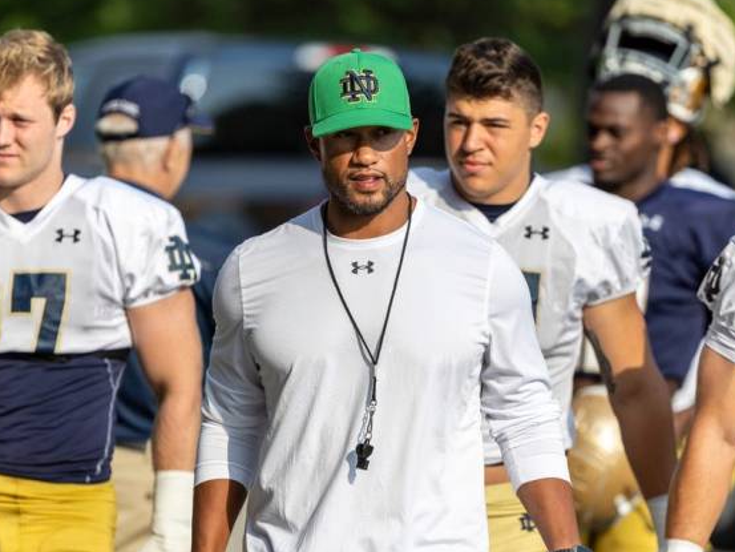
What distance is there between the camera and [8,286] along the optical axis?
13.1 metres

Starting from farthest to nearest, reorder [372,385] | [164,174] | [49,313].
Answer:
[164,174], [49,313], [372,385]

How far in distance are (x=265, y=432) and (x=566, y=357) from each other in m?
2.74

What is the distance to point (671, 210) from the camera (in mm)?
17173

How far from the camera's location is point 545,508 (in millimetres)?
11055

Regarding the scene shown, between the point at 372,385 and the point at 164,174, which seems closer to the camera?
the point at 372,385

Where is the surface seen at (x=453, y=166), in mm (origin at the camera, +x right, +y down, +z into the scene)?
(268, -339, 14094)

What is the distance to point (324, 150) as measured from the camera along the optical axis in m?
11.1

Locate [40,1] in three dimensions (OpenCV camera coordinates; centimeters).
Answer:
(-305, -256, 4234)

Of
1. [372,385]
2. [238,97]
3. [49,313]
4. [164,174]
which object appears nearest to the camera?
[372,385]

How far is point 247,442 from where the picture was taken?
1145 cm

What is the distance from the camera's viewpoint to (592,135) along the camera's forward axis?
1719 cm

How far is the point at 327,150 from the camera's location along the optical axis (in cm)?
1104

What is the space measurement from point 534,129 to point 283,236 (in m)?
3.00

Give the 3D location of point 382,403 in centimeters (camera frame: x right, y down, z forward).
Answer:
(3, 30, 1083)

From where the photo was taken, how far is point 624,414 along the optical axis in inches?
568

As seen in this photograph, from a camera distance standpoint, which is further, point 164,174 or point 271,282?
point 164,174

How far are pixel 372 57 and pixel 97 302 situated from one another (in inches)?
85.8

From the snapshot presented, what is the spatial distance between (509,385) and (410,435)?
0.44 metres

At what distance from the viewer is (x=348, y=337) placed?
10.9 meters

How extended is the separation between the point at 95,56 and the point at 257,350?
14686 millimetres

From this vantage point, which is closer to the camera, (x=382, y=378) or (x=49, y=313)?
(x=382, y=378)

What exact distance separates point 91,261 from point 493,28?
24748mm
